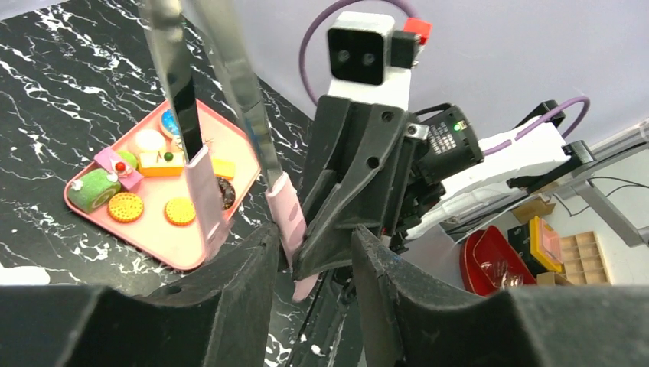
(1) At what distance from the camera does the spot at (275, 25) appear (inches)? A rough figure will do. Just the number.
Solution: 29
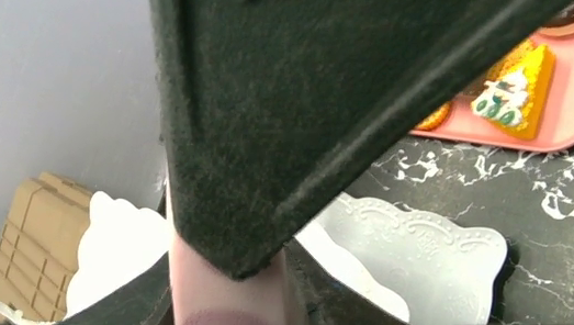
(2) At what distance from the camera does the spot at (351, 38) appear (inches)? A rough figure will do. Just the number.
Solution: 2
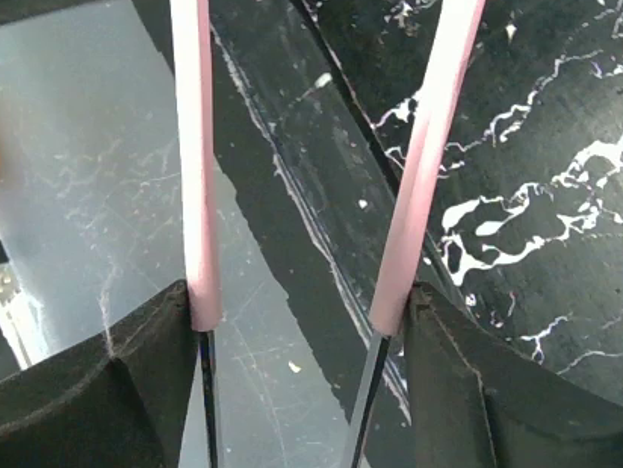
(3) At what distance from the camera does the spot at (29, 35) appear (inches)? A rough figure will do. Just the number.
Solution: 24
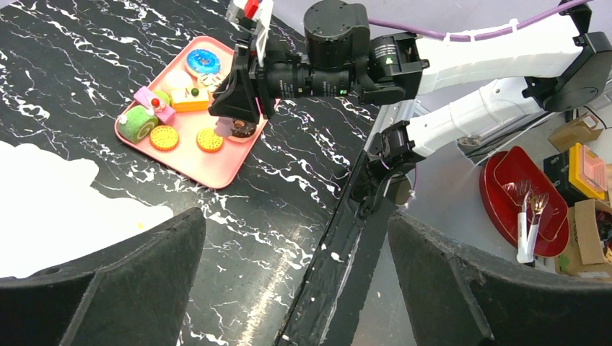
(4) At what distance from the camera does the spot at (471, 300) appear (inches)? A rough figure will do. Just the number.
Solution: 3
